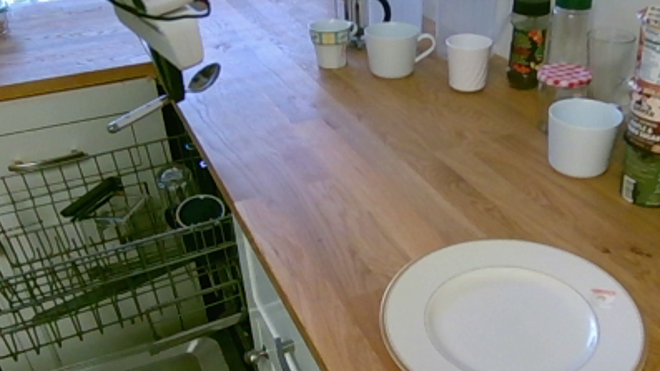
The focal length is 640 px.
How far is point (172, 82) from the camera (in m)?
0.952
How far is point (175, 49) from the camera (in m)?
0.835
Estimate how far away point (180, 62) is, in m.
0.849
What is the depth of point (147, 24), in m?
0.875
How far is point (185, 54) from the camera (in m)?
0.848
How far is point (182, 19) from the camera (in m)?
0.829
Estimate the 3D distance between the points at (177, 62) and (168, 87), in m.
0.124
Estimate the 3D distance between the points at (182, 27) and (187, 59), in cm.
4.2
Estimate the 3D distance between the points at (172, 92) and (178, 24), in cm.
16.2
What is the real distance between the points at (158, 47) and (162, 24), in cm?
6.7
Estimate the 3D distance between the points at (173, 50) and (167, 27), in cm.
3.0
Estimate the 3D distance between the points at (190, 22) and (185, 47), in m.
0.033
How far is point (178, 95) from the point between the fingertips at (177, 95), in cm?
1.1
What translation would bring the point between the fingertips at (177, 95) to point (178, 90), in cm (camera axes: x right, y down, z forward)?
0.8, -0.5, -1.6
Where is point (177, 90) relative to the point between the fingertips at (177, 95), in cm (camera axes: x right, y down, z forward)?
0.7, -0.4, -1.8
